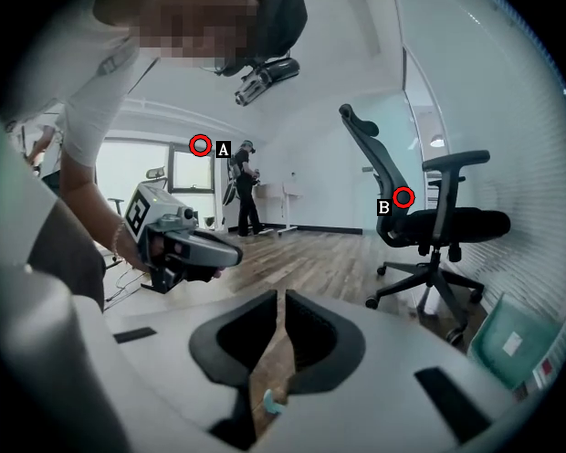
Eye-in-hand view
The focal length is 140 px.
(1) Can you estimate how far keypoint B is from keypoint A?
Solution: Approx. 3.23m
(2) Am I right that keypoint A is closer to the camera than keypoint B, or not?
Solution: No
